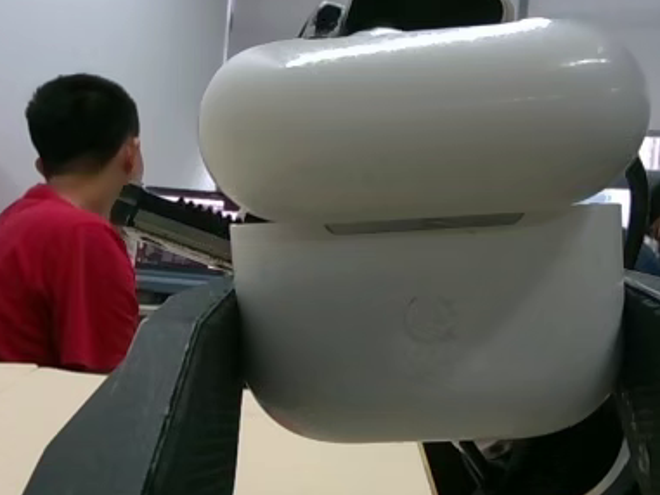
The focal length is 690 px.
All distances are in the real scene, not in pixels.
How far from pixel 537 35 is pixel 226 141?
0.126 feet

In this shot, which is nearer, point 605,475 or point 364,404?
point 364,404

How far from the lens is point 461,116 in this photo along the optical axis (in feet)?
0.249

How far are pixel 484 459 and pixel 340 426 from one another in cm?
19.5

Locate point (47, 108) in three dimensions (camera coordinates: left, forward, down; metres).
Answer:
(0.444, 1.071, -0.220)

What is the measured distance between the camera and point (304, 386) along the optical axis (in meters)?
0.091

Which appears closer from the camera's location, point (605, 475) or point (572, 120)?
point (572, 120)

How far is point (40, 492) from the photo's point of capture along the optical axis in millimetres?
61

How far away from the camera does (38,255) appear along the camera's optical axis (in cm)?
101.7

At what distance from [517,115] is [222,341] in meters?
0.046

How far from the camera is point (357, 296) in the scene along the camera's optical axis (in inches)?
3.46

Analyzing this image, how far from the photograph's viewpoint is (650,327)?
0.083 meters

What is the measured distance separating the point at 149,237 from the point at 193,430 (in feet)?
0.323

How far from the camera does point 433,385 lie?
0.288 ft

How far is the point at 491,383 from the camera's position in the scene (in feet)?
0.284

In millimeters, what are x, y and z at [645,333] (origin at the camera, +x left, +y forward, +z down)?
(-39, 84, 11)

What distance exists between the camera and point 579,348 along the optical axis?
8.6 centimetres

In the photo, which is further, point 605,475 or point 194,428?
point 605,475

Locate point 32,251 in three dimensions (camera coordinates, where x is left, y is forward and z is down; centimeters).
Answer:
(44.4, 101.6, 0.6)

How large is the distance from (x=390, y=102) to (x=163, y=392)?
0.040m

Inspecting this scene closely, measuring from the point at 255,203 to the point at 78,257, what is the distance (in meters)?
1.003
